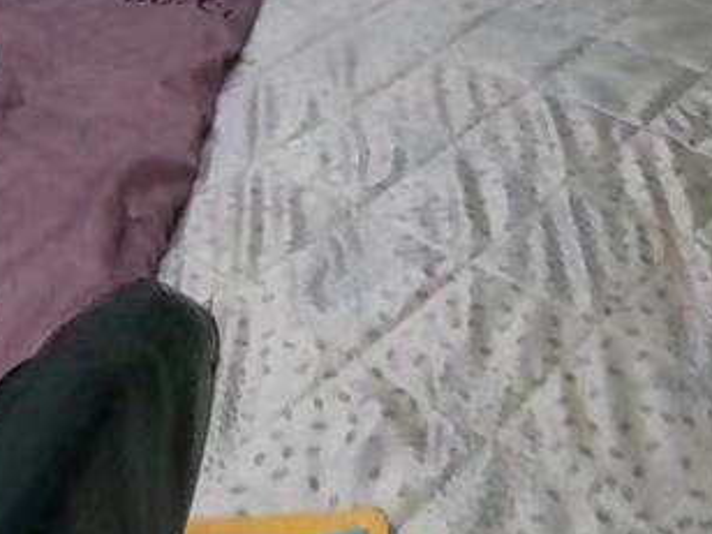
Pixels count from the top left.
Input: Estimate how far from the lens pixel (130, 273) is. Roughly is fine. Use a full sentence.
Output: Pixel (130, 273) lies at roughly 0.57 m from the camera.
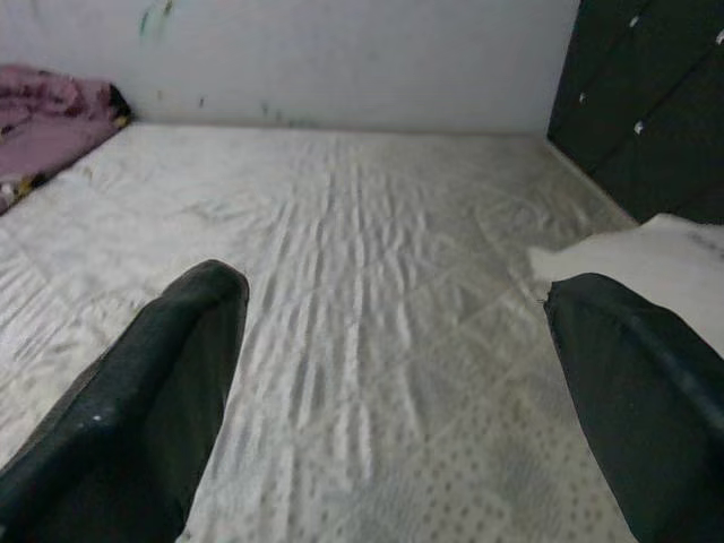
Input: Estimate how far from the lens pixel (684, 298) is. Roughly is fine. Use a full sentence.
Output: Pixel (684, 298) lies at roughly 0.50 m from the camera.
